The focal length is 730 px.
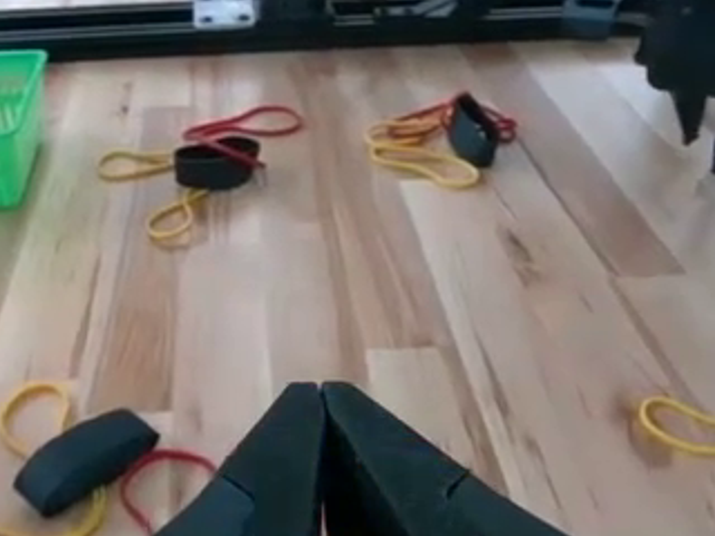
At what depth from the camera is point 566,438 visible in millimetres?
310

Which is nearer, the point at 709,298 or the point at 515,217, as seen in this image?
the point at 709,298

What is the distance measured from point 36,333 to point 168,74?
29.3 centimetres

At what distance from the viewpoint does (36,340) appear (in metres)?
0.33

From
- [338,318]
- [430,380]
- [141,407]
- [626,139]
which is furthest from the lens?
[626,139]

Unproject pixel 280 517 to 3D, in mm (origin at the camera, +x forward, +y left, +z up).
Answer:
(64, 7, -22)

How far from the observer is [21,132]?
15.72 inches

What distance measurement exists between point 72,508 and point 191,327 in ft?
0.35

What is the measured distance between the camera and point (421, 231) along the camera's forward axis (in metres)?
0.42

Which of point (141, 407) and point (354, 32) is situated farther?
point (354, 32)

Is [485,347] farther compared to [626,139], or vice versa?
[626,139]

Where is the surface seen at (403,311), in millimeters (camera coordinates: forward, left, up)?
(365, -21, -22)

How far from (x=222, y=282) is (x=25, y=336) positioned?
0.10 meters

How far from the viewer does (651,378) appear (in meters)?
0.34

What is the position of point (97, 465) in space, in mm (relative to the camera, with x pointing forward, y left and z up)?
(264, 100, -76)

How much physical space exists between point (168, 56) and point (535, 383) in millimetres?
413

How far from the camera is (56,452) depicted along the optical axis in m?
0.26

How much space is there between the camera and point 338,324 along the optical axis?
0.35 m

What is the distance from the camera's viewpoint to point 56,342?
33.1cm

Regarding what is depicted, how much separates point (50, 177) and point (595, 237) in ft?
1.08

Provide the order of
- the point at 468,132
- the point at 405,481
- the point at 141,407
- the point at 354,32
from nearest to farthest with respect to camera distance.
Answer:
the point at 405,481 < the point at 141,407 < the point at 468,132 < the point at 354,32

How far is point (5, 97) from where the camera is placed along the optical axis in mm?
462

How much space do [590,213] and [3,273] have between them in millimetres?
333
